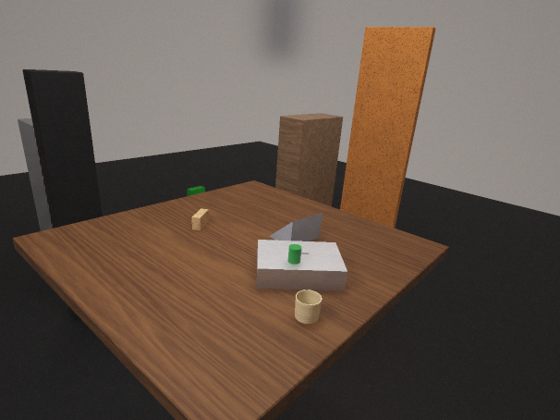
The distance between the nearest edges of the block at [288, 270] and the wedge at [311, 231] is 5 cm.
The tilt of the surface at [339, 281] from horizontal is 90 degrees.
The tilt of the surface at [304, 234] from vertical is 0 degrees.
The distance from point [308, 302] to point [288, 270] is 8 cm.
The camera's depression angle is 21 degrees.
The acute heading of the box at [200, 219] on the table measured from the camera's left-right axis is 80 degrees.
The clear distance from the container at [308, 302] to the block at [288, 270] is 6 cm.
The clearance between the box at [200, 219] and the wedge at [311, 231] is 17 cm.
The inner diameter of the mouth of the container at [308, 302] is 4 cm.
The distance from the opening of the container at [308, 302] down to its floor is 4 cm.
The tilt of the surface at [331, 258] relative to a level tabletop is 0 degrees.
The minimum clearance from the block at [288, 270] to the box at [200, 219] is 20 cm.
